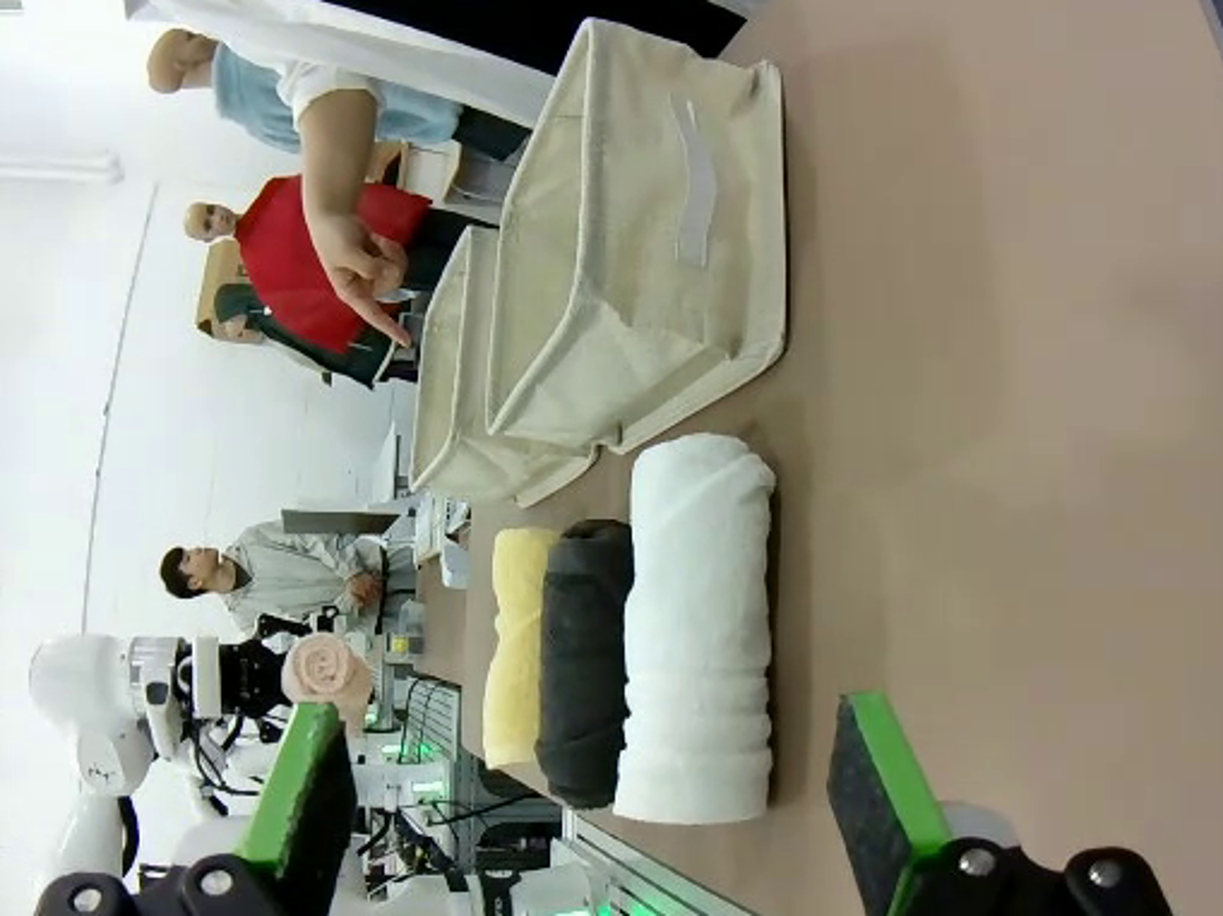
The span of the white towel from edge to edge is 8.0 cm.
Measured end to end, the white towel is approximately 20.7 cm.
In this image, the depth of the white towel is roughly 44.5 cm.
